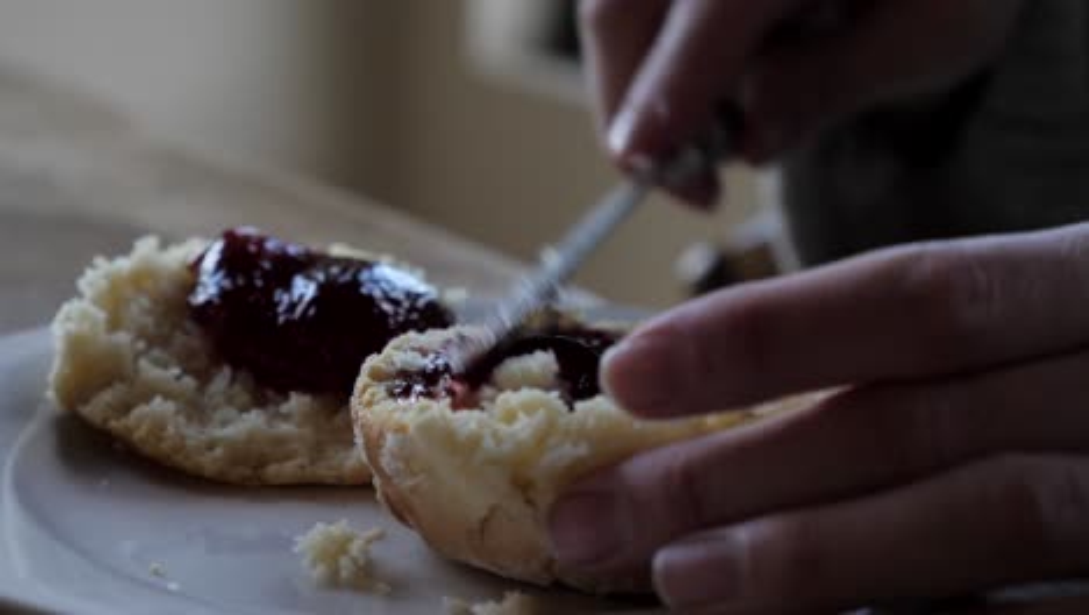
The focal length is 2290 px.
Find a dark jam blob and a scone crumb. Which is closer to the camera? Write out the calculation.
Dark jam blob: pixel (303, 310), depth ≈ 36.4 cm
Scone crumb: pixel (340, 557), depth ≈ 31.9 cm
Compare the depths: 31.9 < 36.4
Closer to the camera: scone crumb
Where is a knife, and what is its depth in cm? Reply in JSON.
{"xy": [592, 238], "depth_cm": 39.3}
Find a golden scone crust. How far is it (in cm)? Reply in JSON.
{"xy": [492, 457], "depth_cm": 31.3}
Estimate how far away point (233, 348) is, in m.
0.366
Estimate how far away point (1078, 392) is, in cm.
30.2
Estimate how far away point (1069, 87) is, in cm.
53.1
